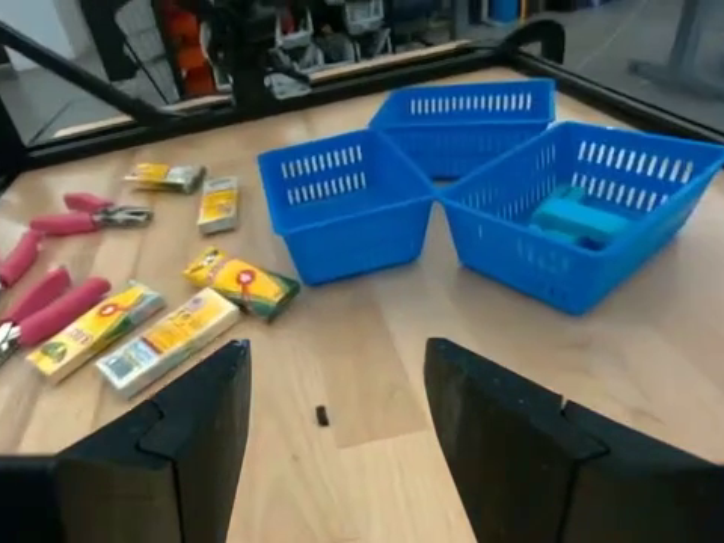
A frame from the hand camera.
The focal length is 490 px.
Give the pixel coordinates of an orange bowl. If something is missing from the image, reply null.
null
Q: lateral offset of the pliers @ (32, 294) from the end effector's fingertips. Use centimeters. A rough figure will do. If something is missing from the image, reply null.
left by 23
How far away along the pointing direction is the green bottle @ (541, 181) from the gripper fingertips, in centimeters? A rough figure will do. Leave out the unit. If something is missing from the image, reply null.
null
